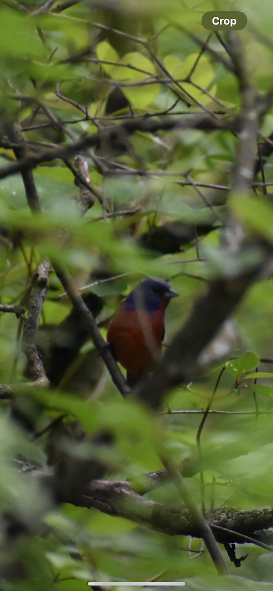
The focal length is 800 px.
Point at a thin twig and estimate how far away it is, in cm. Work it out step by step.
Pixel: (199, 440)
Opposite edges: (203, 514), (224, 366)
Apparent size = sqrt((224 - 203)**2 + (514 - 366)**2) = 149 px
Physical size ~ 11.4 cm
Depth = focal length * physical size / apparent size = 800 * 11.4 / 149 = 61.2 cm
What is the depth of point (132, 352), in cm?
112.1
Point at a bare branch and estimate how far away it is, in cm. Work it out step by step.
Pixel: (34, 325)
Opposite edges: (34, 380), (44, 260)
Apparent size = sqrt((44 - 34)**2 + (380 - 260)**2) = 120 px
Physical size ~ 11.9 cm
Depth = focal length * physical size / apparent size = 800 * 11.9 / 120 = 79.3 cm
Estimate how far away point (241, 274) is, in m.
0.43
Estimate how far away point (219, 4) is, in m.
0.64
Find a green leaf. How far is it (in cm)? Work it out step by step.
Pixel: (137, 76)
Opposite edges: (129, 53), (145, 106)
Apparent size = sqrt((145 - 129)**2 + (106 - 53)**2) = 55 px
Physical size ~ 6.1 cm
Depth = focal length * physical size / apparent size = 800 * 6.1 / 55 = 88.7 cm
